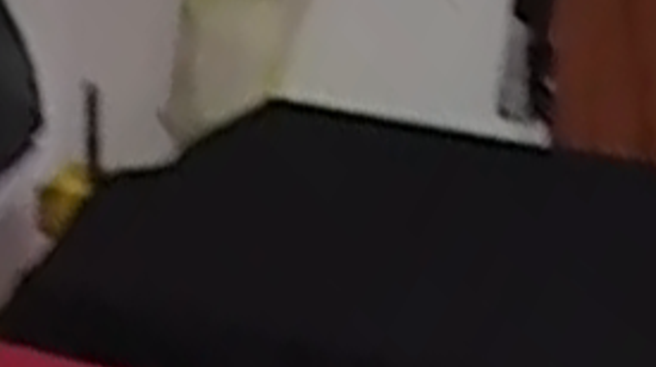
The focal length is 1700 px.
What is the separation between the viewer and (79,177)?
4.161 ft

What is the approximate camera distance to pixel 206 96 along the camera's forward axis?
1628 mm

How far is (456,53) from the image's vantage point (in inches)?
64.03

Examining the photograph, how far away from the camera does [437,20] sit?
63.80 inches

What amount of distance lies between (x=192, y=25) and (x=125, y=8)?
65mm

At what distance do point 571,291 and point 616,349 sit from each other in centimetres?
5.6

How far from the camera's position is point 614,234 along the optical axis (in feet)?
4.15

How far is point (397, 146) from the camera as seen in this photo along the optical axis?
1.30 metres

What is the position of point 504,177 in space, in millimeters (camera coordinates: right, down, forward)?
(133, -4, 1281)

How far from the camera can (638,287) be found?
1272mm

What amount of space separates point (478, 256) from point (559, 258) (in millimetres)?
65

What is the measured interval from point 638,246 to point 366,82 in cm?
45.1

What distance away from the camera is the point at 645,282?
4.162 ft

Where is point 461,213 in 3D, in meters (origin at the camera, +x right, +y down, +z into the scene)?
(0.102, 0.023, 1.303)

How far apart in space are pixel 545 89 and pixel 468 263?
35.2 cm

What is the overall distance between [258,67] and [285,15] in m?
0.06

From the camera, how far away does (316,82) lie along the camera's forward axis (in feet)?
5.44

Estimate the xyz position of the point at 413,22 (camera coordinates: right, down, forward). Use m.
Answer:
(0.082, -0.154, 1.625)
